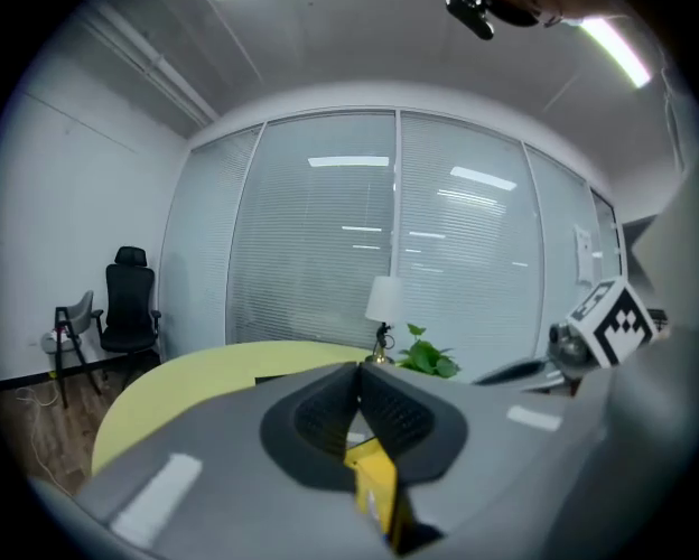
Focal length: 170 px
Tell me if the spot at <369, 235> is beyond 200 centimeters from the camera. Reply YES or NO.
NO
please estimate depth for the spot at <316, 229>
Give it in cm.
The depth is 97.9 centimeters.
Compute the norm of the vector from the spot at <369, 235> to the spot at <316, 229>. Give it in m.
Just about 0.318 meters.
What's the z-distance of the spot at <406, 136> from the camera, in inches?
Depth: 36.1 inches.
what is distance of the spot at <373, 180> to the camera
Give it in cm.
The spot at <373, 180> sits about 94.0 centimeters away.
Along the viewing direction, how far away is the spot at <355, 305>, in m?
It's roughly 0.931 meters from the lens.
